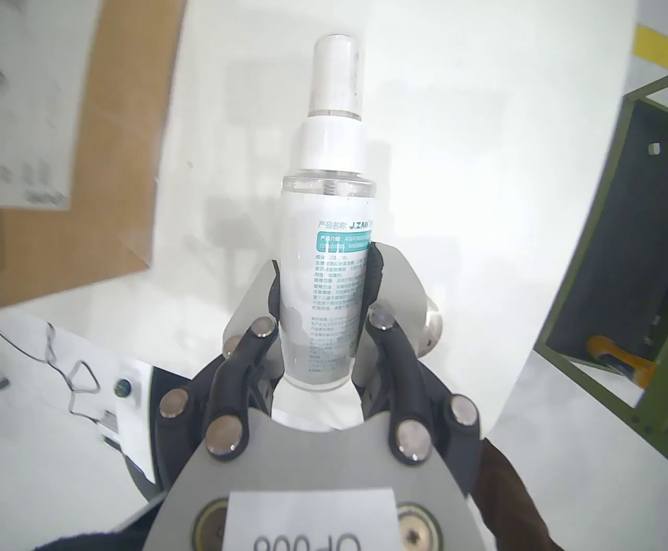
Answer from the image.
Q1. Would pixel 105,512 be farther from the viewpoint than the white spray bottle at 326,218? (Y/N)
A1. Y.

